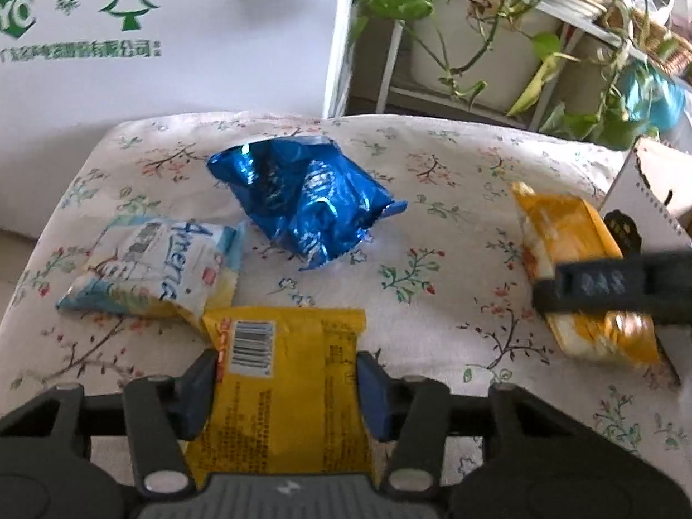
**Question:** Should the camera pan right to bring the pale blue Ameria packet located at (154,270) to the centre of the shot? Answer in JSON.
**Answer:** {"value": "no"}

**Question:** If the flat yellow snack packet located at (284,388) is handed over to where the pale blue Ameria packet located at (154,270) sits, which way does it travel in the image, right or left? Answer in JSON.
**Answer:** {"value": "left"}

